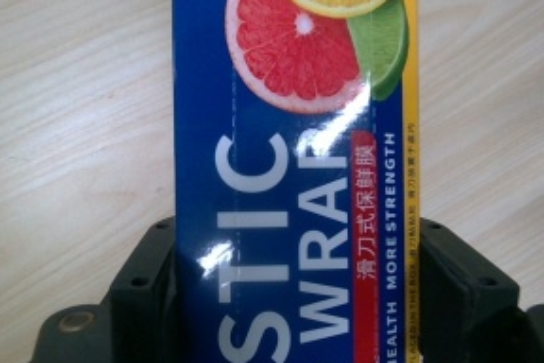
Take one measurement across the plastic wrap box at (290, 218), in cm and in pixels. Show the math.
Physical size ≈ 4.9 cm
Endpoints: (177, 220), (417, 217)
Size in pixels = √((417 - 177)² + (220 - 217)²) = 240 px
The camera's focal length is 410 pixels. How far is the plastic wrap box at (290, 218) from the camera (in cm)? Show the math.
Distance from the camera = focal length × physical size / size in pixels = 410 × 4.9 / 240 = 8.4 cm
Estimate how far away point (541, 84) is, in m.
0.27
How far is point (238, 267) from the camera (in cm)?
8.2
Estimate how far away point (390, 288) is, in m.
0.08
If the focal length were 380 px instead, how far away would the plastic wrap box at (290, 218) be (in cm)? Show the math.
Distance from the camera = focal length × physical size / size in pixels = 380 × 4.9 / 240 = 7.8 cm
